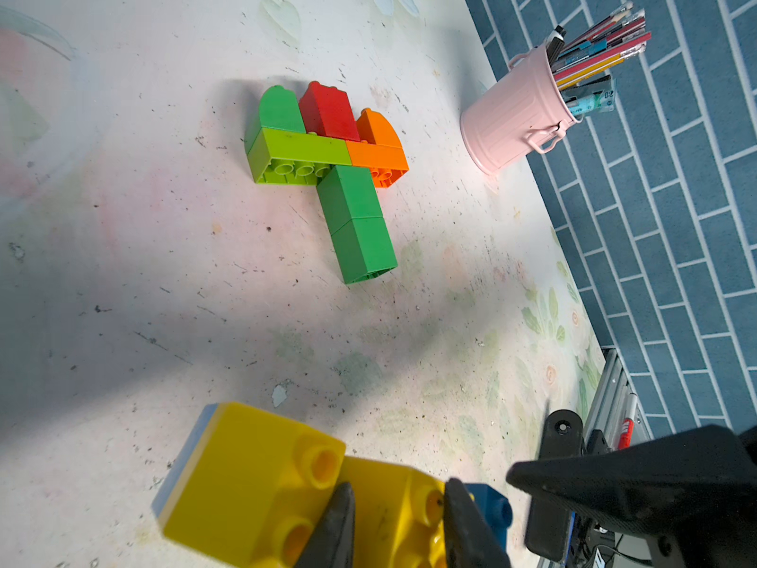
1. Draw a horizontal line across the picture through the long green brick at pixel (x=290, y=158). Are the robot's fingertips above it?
Nope.
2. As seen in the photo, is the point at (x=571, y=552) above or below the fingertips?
Below.
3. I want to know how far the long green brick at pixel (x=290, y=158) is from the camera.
~0.208 m.
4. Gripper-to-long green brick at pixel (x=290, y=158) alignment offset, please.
Left: 0.071 m / up: 0.074 m.
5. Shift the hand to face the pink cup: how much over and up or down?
Right: 0.144 m / up: 0.106 m.
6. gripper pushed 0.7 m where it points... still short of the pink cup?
Nope.
